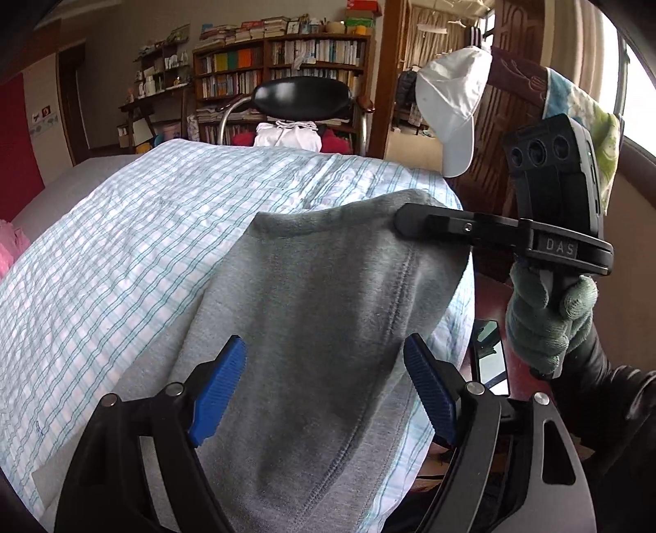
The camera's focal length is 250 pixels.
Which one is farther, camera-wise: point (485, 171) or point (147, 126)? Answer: Looks like point (147, 126).
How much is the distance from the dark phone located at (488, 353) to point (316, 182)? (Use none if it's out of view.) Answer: Straight line: 0.459 m.
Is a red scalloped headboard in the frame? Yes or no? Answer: no
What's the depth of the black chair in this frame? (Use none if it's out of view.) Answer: Maybe 0.938 m.
